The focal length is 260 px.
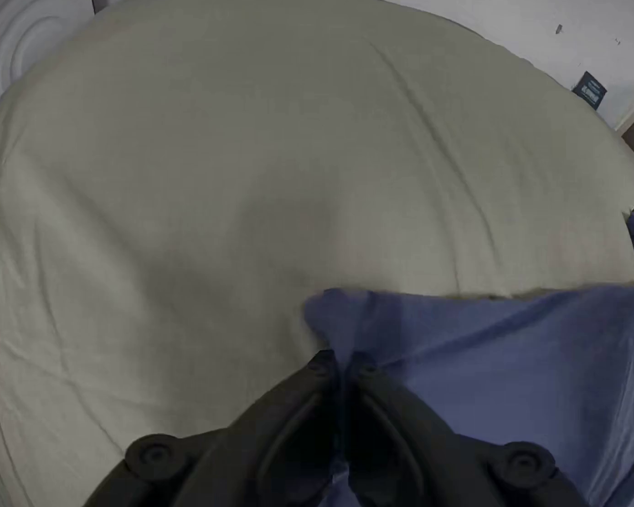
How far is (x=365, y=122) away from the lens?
167mm

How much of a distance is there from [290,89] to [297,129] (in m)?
0.051

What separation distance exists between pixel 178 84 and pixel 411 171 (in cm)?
20.3

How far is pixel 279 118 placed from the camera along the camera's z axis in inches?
6.28

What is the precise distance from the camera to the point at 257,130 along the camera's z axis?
0.153 meters

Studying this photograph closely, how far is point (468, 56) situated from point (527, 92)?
0.126 m

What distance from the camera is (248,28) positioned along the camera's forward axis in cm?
23.5

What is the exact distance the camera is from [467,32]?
44.9 cm

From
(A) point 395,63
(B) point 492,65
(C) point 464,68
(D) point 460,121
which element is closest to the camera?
(D) point 460,121

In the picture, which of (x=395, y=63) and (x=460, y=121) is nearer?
(x=460, y=121)

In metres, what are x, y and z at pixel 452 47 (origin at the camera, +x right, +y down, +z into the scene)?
(0.229, -0.367, 0.315)

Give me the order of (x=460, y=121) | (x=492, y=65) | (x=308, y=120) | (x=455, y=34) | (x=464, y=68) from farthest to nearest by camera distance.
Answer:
(x=455, y=34) → (x=492, y=65) → (x=464, y=68) → (x=460, y=121) → (x=308, y=120)

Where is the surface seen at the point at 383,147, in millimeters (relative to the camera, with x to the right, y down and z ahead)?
(43, -71, 159)

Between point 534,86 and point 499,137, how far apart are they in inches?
16.04

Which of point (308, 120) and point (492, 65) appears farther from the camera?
point (492, 65)

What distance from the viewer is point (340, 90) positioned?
181mm

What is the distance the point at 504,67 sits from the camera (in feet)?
1.112

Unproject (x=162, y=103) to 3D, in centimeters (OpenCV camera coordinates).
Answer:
(-12.6, -11.6, 16.0)

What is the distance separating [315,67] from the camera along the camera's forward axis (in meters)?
0.195

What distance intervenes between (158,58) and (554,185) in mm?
436

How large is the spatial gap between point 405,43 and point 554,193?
278 millimetres

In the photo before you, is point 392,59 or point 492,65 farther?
point 492,65

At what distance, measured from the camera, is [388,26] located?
0.303 m
